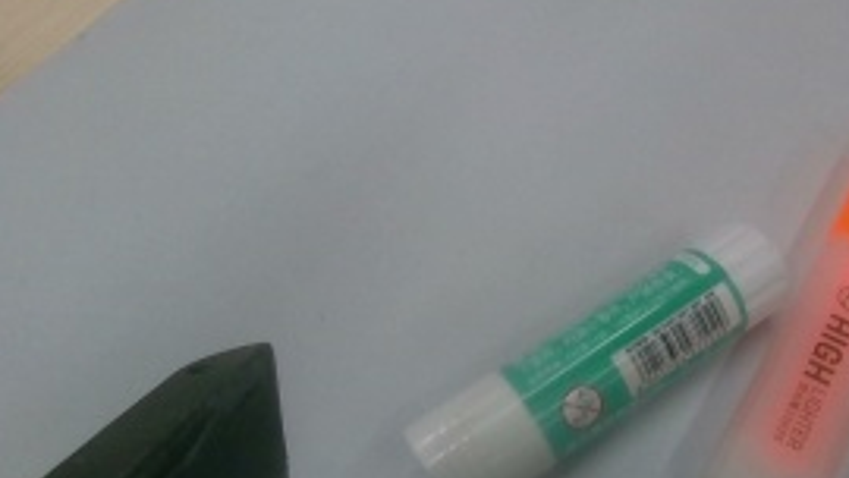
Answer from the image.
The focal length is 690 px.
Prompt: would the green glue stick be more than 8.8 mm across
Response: yes

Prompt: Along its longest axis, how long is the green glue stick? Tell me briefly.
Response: Around 94 mm long.

